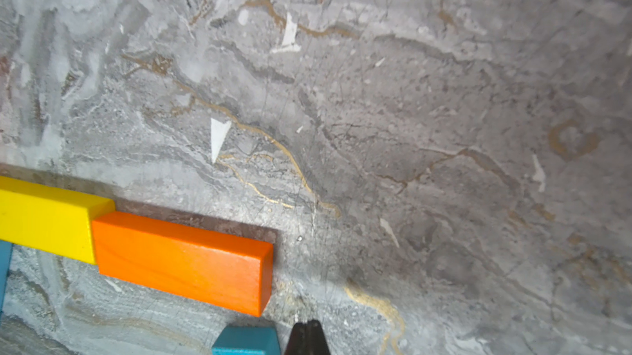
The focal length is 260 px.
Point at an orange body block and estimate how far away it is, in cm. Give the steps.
Pixel: (207, 266)
Opposite edges: (174, 293), (188, 226)
Span in pixels = sqrt((188 - 174)^2 + (293 - 226)^2) = 68 px
Real span ≈ 3.1 cm
Distance = focal length * real span / span in pixels = 260 * 3.1 / 68 = 11.9 cm
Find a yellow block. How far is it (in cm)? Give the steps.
Pixel: (27, 214)
Opposite edges: (22, 245), (38, 184)
Span in pixels = sqrt((38 - 22)^2 + (245 - 184)^2) = 63 px
Real span ≈ 3.3 cm
Distance = focal length * real span / span in pixels = 260 * 3.3 / 63 = 13.6 cm
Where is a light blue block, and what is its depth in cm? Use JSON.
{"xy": [246, 348], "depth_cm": 12.5}
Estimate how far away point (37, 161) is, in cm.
14.6
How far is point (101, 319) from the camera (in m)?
0.17
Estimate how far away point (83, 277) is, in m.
0.16
